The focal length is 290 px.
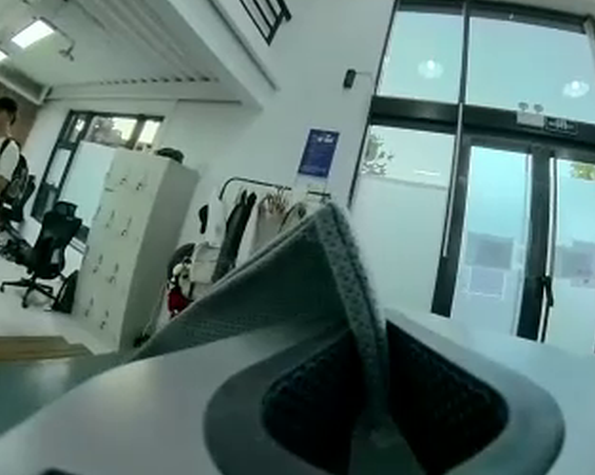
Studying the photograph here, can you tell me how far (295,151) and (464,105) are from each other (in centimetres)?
179.3

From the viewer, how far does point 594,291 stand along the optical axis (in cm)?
178.3

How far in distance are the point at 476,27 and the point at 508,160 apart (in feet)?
6.11

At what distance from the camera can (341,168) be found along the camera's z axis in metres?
2.49

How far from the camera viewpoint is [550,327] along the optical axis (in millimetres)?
1933

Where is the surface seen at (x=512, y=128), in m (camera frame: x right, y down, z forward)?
(2.064, -1.007, 2.130)

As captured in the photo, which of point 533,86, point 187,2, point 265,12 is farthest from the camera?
point 265,12

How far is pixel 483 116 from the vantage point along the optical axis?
2.26 metres

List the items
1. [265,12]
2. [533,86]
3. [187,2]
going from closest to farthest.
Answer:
[187,2] → [533,86] → [265,12]

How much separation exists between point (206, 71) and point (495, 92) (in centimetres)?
321.9

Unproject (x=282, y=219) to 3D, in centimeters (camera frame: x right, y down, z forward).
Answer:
(-11.7, -13.6, 223.7)

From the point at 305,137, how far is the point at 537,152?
2.32 m

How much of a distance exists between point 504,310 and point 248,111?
320.4 cm

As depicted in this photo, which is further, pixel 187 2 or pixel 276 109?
pixel 276 109

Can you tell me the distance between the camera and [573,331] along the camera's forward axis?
6.038 feet

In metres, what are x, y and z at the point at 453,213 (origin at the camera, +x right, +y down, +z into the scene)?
(1.401, -0.176, 2.354)

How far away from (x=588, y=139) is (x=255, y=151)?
11.234ft

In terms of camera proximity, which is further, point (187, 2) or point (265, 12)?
point (265, 12)

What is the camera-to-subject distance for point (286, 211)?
2239 millimetres

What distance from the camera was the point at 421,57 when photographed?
262.3cm

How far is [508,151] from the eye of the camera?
7.141 ft

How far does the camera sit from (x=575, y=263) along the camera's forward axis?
1.88 metres

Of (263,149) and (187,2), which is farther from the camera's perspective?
(263,149)
